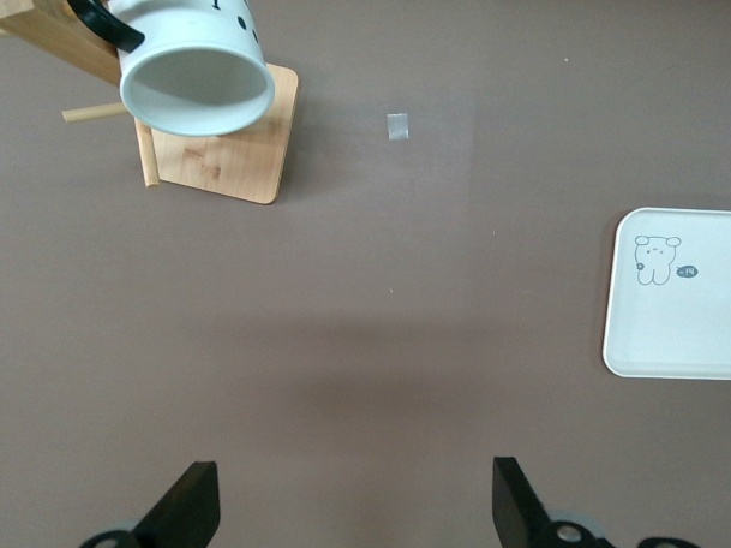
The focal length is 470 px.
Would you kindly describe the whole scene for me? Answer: A white mug with a dark handle hangs on a stand at the top left, above a plain brownish-grey surface. A white tray with a small cartoon animal drawing sits at the right, partly out of view. Two dark gripper fingers reach in from the bottom edge, and a small pale square lies on the surface near the top.
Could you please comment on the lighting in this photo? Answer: The lighting is soft and fairly even, with faint shadows on the surface.
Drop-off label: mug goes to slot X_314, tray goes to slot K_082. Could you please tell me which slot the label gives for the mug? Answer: The label gives slot X_314 for the mug.
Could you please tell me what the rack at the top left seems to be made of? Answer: Light-coloured wood
how far to strafe and how far to raise or lower to aim at the cup at (199, 71)
[m] Roughly is fine. Use a full sentence. Answer: Move 0.12 meters left and 0.20 meters up to align with the cup at (199, 71).
